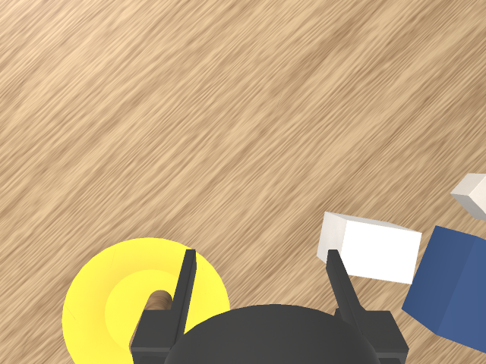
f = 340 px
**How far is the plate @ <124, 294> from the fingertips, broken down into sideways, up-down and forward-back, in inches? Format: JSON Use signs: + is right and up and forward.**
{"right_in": -4.7, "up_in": -4.1, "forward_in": 3.3}

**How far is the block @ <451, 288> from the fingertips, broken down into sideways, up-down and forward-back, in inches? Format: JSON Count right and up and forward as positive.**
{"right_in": 6.7, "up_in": -3.5, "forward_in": 2.9}

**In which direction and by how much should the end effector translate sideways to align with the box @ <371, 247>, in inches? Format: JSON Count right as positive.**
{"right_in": 3.7}

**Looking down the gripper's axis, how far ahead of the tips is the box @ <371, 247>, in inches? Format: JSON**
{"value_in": 3.0}

